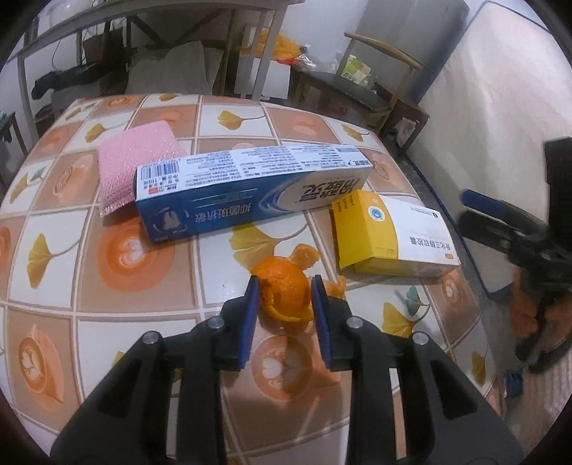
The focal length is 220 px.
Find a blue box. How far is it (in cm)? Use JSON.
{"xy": [195, 194], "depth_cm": 12.6}
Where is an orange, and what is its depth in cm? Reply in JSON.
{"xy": [285, 288], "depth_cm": 11.9}
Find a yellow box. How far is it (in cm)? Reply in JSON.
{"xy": [384, 234], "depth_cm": 16.3}
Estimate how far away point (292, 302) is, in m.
0.120
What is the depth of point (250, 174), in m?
0.140
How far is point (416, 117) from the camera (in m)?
1.046
